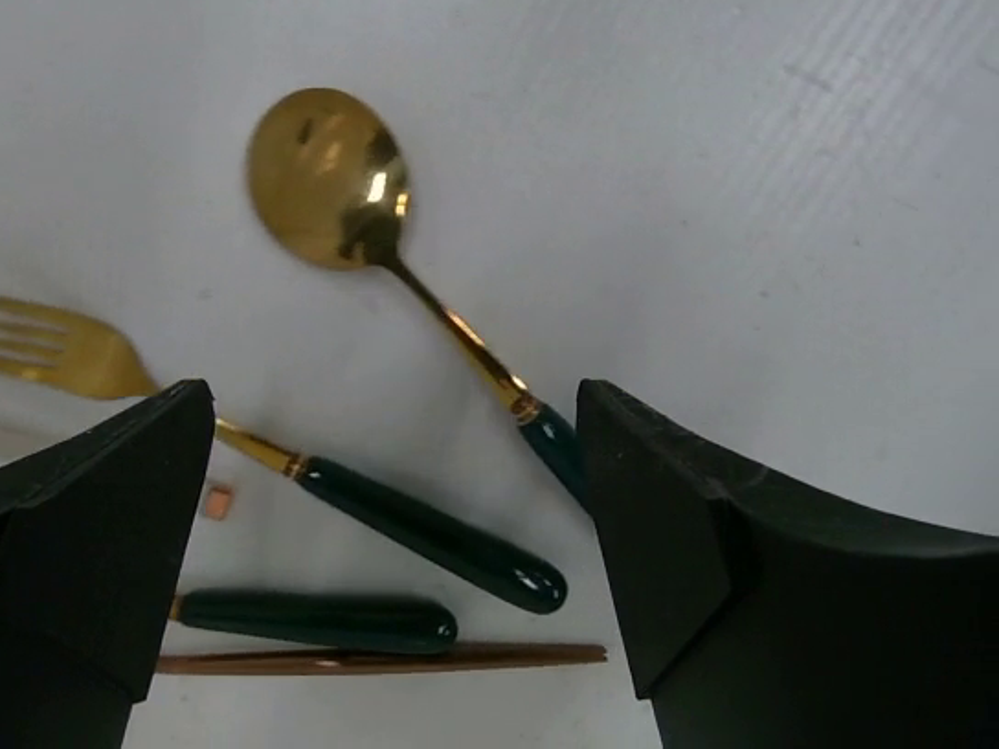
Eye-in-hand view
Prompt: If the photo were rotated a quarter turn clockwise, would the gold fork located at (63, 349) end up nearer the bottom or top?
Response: top

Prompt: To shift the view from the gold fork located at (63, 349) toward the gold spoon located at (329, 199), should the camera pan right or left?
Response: right

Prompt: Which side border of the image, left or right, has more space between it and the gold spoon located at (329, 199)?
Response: right

